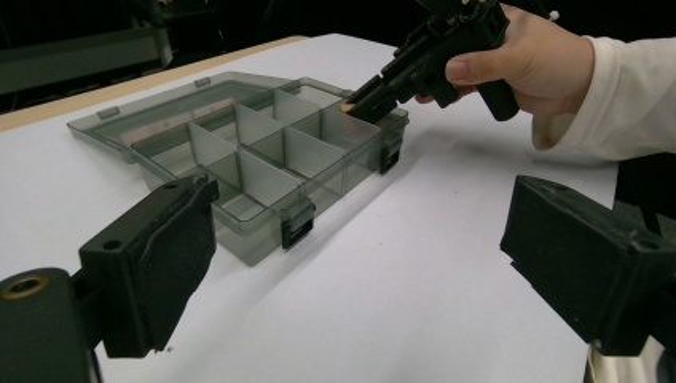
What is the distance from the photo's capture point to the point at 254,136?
0.32 m

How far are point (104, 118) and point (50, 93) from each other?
175.0cm

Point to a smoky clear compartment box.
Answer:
(239, 150)

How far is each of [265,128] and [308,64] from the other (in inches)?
11.05

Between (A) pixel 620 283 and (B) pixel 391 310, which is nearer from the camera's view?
(A) pixel 620 283

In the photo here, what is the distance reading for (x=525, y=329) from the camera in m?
0.19

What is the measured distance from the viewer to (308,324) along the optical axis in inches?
7.46

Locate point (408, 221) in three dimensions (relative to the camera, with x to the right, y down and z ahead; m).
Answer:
(0.055, 0.023, 0.262)

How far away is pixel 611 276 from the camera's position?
69 millimetres

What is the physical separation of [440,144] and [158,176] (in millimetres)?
265

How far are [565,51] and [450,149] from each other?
129 mm

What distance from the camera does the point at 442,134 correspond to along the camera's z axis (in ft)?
1.23

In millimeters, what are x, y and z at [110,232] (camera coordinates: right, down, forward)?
(-44, 8, 67)

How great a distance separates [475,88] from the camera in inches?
12.00

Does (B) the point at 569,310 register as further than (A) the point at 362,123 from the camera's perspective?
No

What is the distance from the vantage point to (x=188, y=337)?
0.18 m

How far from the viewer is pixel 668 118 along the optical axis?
259 mm

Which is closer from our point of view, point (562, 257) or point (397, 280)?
point (562, 257)

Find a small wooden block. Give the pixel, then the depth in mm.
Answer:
(348, 107), 313 mm
